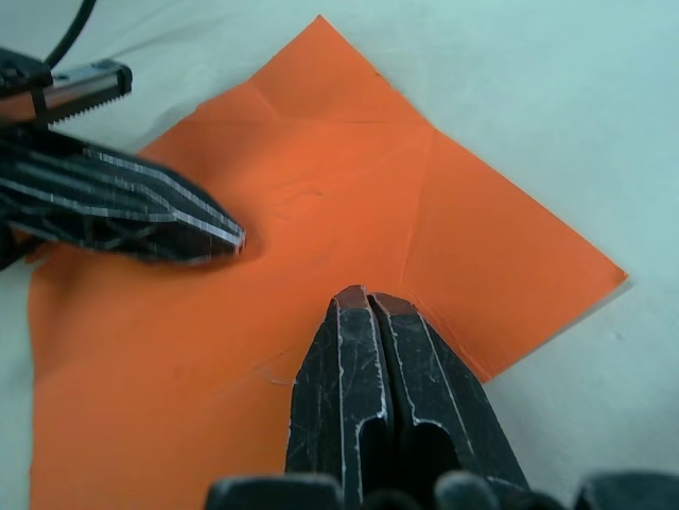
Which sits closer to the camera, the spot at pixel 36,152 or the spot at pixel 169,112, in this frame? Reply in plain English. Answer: Measured from the camera, the closer of the spot at pixel 36,152 and the spot at pixel 169,112 is the spot at pixel 36,152.
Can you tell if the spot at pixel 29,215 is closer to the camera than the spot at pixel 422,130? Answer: Yes.
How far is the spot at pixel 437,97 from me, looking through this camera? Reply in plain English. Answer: Along the camera's viewing axis, the spot at pixel 437,97 is 143 mm out.
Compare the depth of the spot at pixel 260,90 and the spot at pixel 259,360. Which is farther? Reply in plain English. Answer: Between the spot at pixel 259,360 and the spot at pixel 260,90, the one that lies farther from the camera is the spot at pixel 260,90.
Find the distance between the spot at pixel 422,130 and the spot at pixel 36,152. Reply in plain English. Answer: Straight-line distance, the spot at pixel 422,130 to the spot at pixel 36,152: 118 mm.
